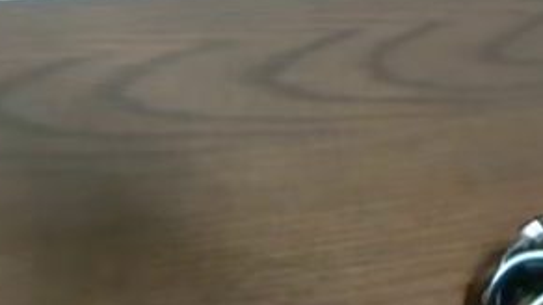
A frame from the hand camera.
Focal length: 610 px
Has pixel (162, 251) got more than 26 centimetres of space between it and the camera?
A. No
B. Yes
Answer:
B
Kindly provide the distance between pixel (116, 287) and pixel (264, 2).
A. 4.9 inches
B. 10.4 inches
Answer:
B
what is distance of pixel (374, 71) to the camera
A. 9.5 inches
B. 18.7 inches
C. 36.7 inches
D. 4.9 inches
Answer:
B
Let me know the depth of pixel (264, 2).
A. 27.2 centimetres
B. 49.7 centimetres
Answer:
B
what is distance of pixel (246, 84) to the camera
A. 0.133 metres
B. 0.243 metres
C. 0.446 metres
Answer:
C
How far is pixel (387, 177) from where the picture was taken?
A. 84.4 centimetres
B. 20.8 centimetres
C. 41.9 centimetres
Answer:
C
